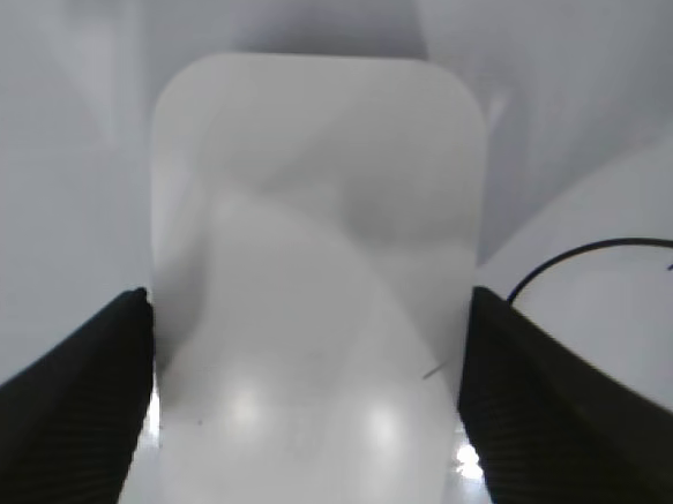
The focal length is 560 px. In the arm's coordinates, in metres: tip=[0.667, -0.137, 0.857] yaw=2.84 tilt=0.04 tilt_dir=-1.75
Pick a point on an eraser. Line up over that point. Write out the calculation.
Eraser: at (315, 275)
Where the gripper would land: (300, 324)
Gap right in the picture ~ 0.003 m
Gap up in the picture ~ 0.014 m
Picture right, in the arm's axes = (cos(yaw), sin(yaw)) = (cos(2.84), sin(2.84)) = (-0.955, 0.297)
Picture up, in the arm's axes = (-sin(yaw), cos(yaw)) = (-0.297, -0.955)
Move = gap right * picture right + gap up * picture up = 0.003 * (-0.955, 0.297) + 0.014 * (-0.297, -0.955) = (-0.007, -0.012) m
Target = tip + move = (0.667, -0.137) + (-0.007, -0.012) = (0.660, -0.149) m
Length of the move = sqrt((-0.007)**2 + (-0.012)**2) = 0.014 m
Already lined up (within 0.02 m)? 0.014 < 0.02, so yes
